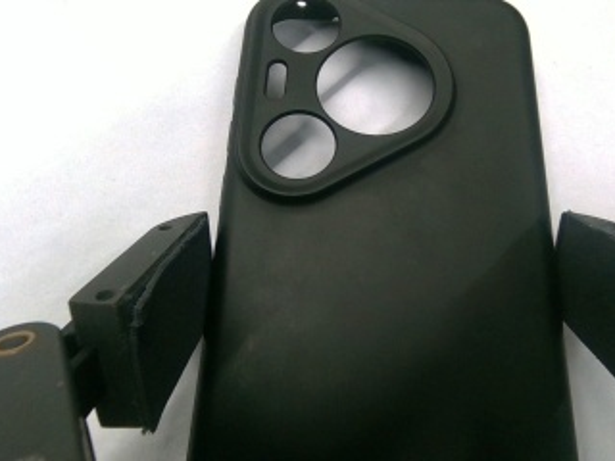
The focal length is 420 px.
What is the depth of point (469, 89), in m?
0.095
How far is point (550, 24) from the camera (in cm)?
12.6
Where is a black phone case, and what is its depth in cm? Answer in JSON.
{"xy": [385, 358], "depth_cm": 8.0}
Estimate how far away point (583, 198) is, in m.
0.109
